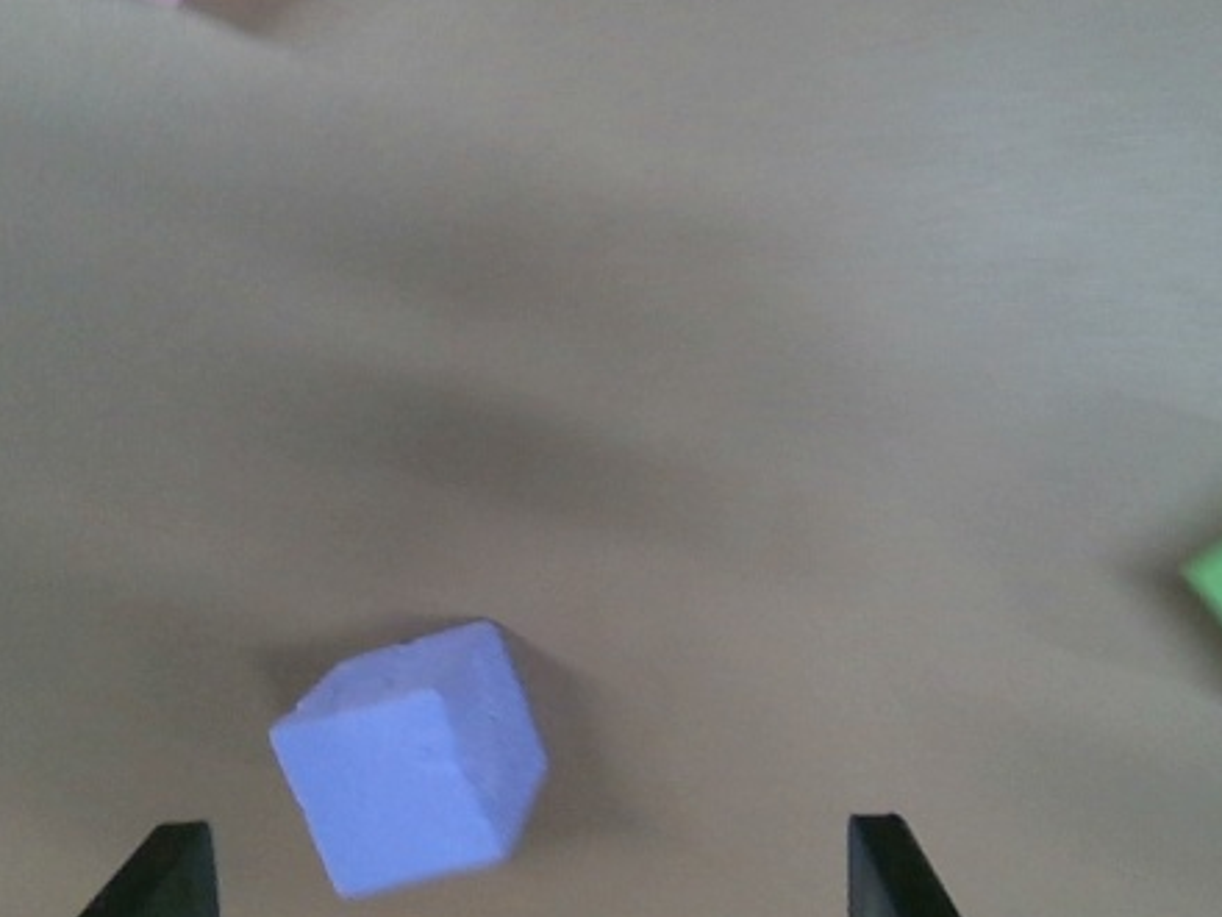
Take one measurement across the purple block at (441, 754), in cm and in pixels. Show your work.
Physical span ≈ 8.3 cm
Edges: (299, 802), (536, 723)
Span in pixels = sqrt((536 - 299)^2 + (802 - 723)^2) = 250 px
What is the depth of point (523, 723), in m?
0.370
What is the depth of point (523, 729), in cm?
36.8
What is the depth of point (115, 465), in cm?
38.4
